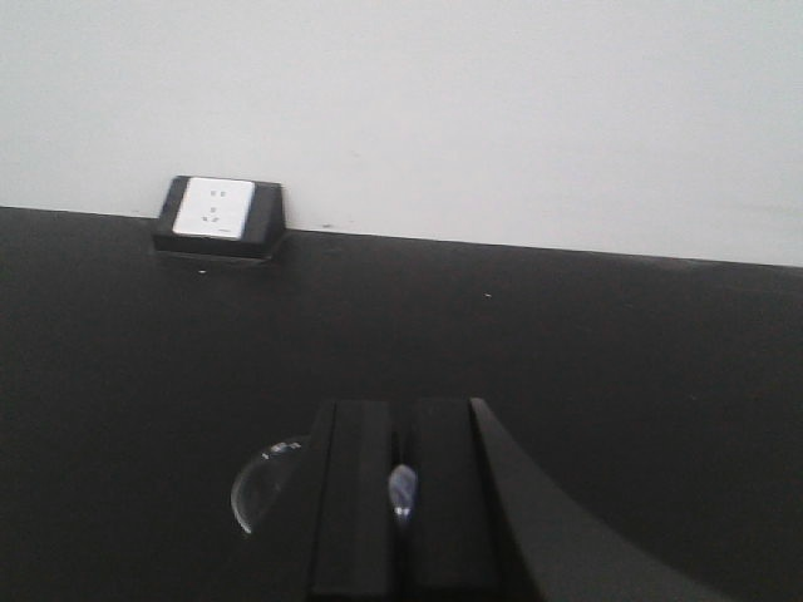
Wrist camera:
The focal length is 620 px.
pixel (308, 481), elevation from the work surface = 0.305 meters
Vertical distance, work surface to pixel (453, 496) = 0.305 meters
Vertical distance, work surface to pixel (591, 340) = 0.000 meters
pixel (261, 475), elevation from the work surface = 0.084 meters
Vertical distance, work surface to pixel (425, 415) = 0.302 meters
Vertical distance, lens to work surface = 0.379 meters
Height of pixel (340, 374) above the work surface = 0.000 meters
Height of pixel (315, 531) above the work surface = 0.309 meters
